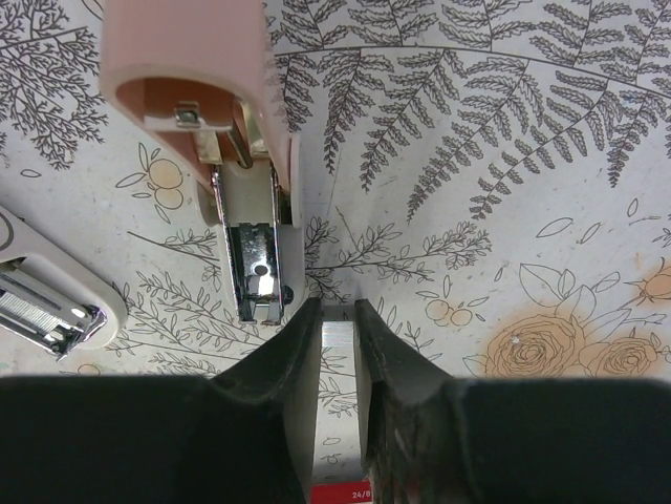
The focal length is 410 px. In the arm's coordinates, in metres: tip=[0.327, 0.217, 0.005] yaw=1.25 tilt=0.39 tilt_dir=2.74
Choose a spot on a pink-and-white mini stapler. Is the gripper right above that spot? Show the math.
Pink-and-white mini stapler: at (57, 305)
Spot straight below the gripper: (337, 303)
Error right in the image ≈ -0.090 m
Error up in the image ≈ 0.011 m
Image right, in the arm's axes = (cos(yaw), sin(yaw)) = (cos(1.25), sin(1.25)) = (0.315, 0.949)
Image up, in the arm's axes = (-sin(yaw), cos(yaw)) = (-0.949, 0.315)
Move = error right × image right + error up × image up = -0.090 × (0.315, 0.949) + 0.011 × (-0.949, 0.315) = (-0.039, -0.082) m
Target = tip + move = (0.327, 0.217) + (-0.039, -0.082) = (0.288, 0.135) m
Length of the move = √((-0.039)² + (-0.082)²) = 0.091 m
Lined up (within 0.02 m)? 0.091 ≥ 0.02, so no
